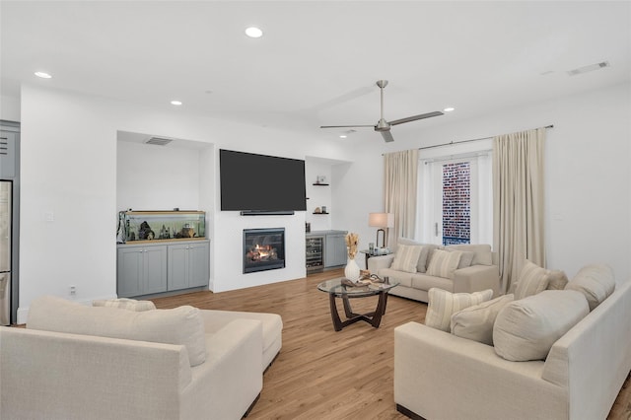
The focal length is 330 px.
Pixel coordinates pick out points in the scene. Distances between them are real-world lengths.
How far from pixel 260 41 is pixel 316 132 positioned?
3.55 meters

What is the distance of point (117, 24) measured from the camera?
8.66ft

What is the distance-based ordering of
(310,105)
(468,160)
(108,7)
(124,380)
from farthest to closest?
(468,160)
(310,105)
(108,7)
(124,380)

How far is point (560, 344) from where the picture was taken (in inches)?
58.2

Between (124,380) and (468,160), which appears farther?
(468,160)

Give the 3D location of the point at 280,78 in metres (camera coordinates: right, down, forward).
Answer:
(-0.39, -1.46, 3.70)

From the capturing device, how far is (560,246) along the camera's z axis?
14.6ft

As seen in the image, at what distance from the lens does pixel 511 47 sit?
3.03 m

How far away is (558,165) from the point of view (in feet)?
14.7

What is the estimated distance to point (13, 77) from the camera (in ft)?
12.2

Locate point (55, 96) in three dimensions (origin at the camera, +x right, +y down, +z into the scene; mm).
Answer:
(-3206, -1405, 4113)

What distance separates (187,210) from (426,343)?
4.86 m

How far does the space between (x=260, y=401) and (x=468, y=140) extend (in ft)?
16.1

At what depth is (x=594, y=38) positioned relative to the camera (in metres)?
2.88

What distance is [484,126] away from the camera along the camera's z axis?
523 centimetres

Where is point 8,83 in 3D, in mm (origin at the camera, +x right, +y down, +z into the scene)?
(-3554, -1466, 3857)

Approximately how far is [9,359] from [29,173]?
3296 mm

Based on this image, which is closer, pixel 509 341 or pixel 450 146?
pixel 509 341

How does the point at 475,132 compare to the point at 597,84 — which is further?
the point at 475,132

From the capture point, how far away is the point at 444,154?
228 inches

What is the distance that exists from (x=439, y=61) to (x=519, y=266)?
3154mm

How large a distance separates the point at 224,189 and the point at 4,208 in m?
2.65

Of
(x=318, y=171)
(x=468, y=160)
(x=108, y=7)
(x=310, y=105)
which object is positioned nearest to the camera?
(x=108, y=7)
